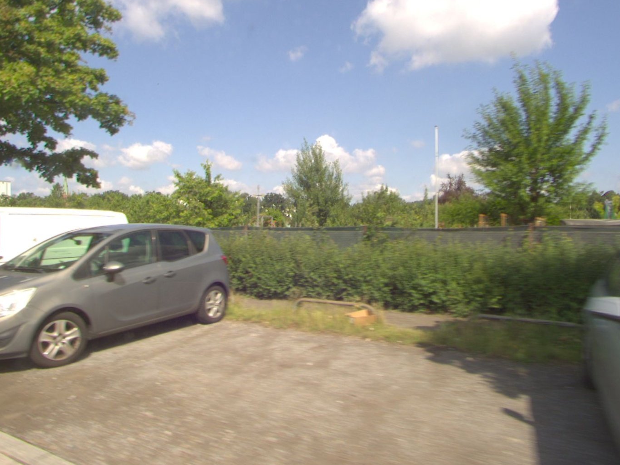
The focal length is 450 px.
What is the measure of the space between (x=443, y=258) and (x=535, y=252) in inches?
59.3

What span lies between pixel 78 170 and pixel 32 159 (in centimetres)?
107

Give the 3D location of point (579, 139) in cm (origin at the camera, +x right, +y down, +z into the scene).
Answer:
(586, -196, 1001)

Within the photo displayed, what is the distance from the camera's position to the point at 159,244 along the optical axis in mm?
6437

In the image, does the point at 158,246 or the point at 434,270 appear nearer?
the point at 158,246

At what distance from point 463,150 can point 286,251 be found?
5.50 m

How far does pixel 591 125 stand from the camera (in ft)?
36.2

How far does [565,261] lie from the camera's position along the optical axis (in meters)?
7.40

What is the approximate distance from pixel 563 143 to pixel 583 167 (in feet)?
3.03

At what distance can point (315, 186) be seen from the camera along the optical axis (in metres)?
34.0

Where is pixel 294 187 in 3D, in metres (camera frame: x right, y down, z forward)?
(-1.20, -3.12, 32.57)

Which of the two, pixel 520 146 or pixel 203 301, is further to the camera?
pixel 520 146

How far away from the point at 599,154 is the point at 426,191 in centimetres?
990

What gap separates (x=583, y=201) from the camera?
11.0m

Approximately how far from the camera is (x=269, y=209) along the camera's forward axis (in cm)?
3875

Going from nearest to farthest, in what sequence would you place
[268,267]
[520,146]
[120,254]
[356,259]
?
[120,254] < [356,259] < [268,267] < [520,146]

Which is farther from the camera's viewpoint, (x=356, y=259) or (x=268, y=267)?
(x=268, y=267)

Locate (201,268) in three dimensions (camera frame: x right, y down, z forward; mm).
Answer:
(-1702, 548, 6904)

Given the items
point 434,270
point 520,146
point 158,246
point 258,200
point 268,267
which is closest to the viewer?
point 158,246

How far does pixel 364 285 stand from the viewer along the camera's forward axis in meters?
8.87

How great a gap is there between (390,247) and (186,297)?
459cm

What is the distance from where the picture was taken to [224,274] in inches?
294

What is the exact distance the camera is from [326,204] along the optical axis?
3259 cm
